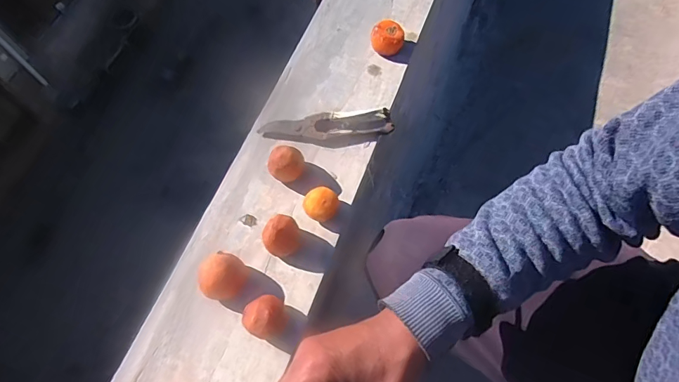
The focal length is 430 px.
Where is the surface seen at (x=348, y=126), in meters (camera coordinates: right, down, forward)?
(0.013, -0.097, 0.637)

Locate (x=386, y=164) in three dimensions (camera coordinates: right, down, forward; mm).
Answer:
(82, -46, 747)

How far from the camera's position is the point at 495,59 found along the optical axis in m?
1.077

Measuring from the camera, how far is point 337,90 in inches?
26.72

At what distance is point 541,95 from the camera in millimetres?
1037

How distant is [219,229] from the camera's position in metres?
0.590

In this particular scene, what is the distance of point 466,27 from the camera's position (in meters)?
1.164

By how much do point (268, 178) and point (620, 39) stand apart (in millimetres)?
1034

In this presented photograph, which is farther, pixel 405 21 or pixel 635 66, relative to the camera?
pixel 635 66

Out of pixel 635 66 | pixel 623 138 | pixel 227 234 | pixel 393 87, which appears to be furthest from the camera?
pixel 635 66

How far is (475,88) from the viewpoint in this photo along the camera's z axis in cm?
101.9

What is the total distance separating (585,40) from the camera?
111.5 centimetres

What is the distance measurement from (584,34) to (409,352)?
1.134 meters

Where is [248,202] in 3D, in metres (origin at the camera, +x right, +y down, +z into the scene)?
(-0.129, 0.016, 0.603)

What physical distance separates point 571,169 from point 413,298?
0.577 ft

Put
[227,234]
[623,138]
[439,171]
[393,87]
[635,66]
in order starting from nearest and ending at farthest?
1. [623,138]
2. [227,234]
3. [393,87]
4. [439,171]
5. [635,66]

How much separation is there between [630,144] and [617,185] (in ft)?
0.104

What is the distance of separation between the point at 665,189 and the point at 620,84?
937mm

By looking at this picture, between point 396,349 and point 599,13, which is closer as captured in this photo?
point 396,349

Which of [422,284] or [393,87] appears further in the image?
[393,87]

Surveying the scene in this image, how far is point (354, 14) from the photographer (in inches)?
29.54

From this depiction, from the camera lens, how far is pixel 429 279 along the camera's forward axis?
0.351 m

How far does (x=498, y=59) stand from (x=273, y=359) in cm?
91.4
